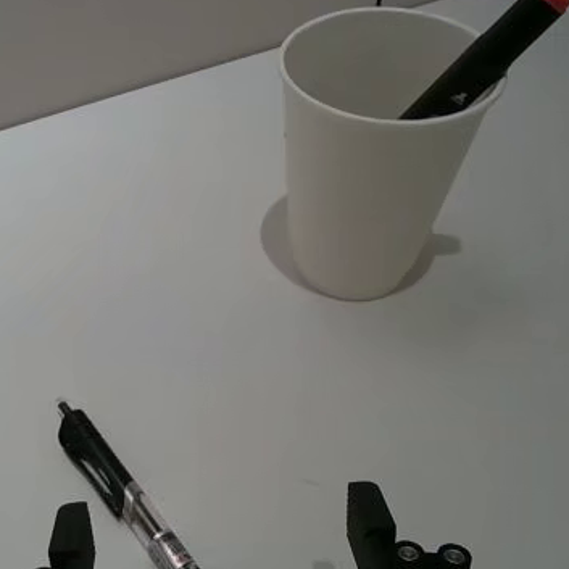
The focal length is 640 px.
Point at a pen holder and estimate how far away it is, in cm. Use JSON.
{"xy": [376, 165], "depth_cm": 24.9}
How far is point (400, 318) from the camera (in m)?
0.32
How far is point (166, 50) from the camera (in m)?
0.44
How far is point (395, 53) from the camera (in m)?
0.29
